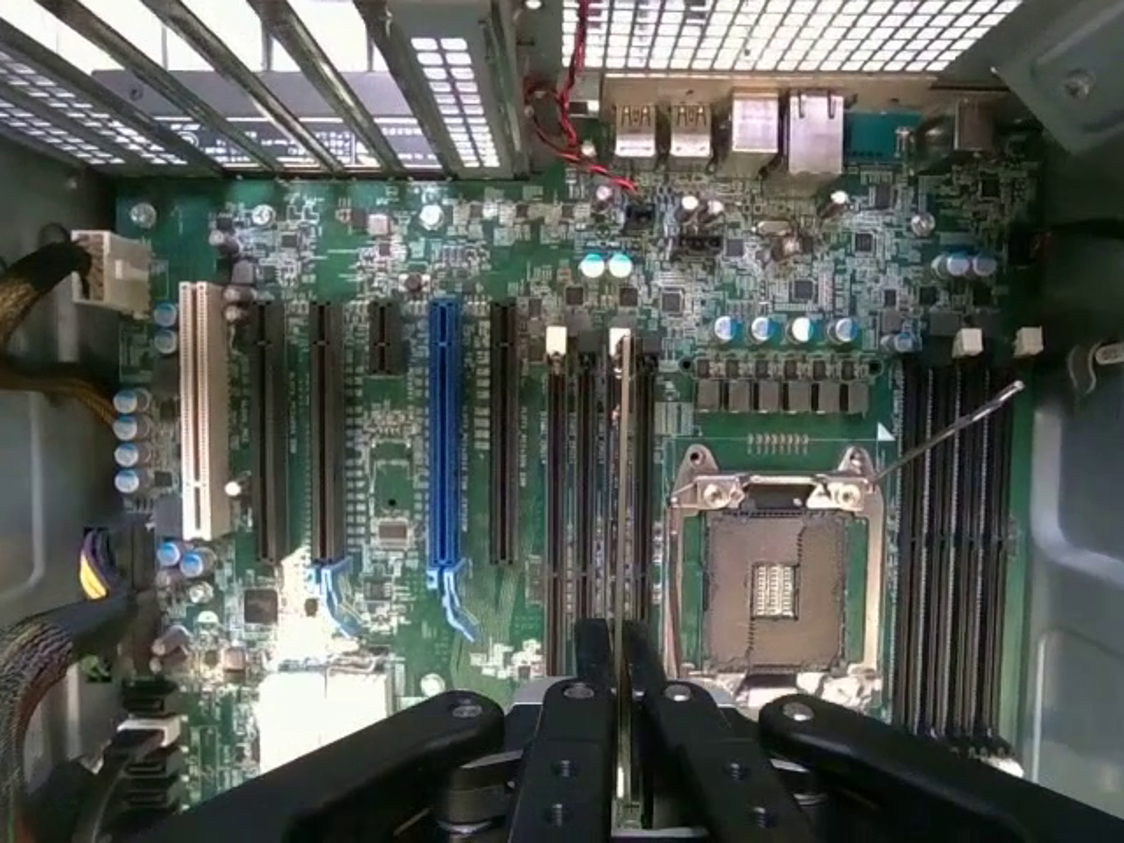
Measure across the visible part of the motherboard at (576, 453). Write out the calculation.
Real span: about 31.6 cm
Edge pixels: (120, 491), (1028, 417)
Span in pixels = sqrt((1028 - 120)^2 + (491 - 417)^2) = 911 px
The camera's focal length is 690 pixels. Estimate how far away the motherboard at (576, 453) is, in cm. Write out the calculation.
Depth = focal length * real span / span in pixels = 690 * 31.6 / 911 = 23.9 cm
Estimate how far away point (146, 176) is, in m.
0.237
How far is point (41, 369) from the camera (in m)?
0.213
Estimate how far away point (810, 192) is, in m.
0.231
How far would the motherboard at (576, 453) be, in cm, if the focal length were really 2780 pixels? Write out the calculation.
Depth = focal length * real span / span in pixels = 2780 * 31.6 / 911 = 96.4 cm
